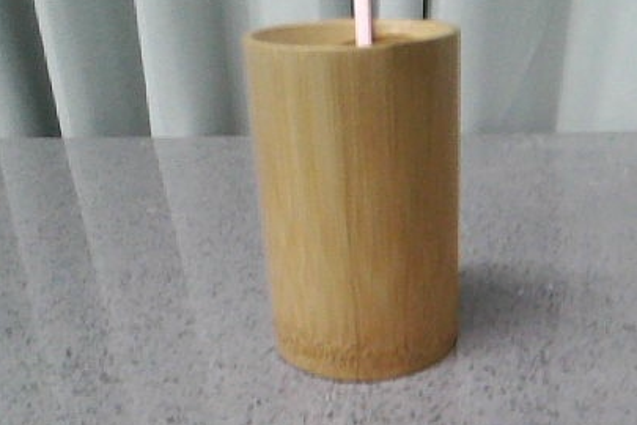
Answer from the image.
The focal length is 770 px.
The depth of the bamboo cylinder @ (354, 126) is 10.1 inches.
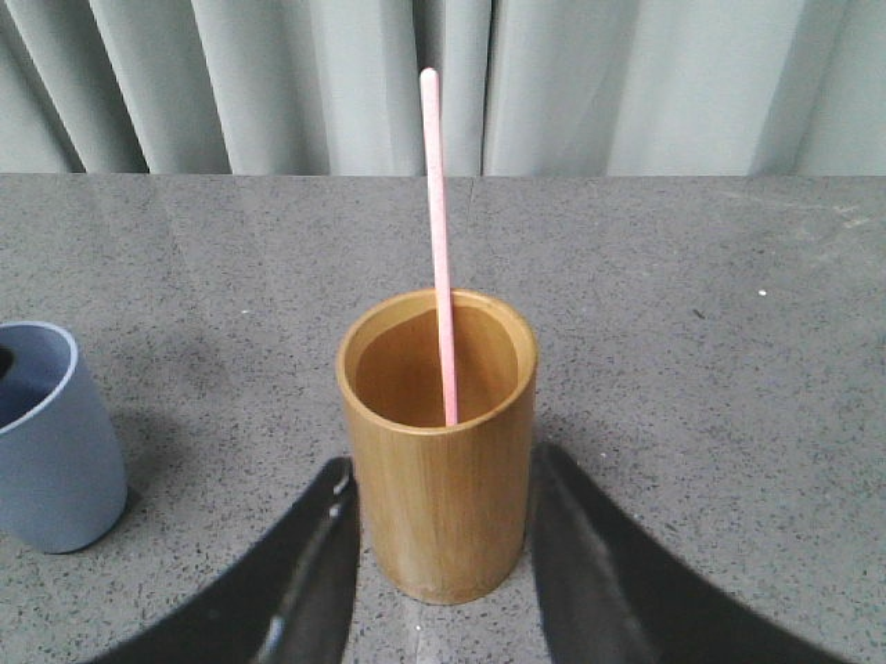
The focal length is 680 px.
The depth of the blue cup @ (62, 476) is 12.4 inches.
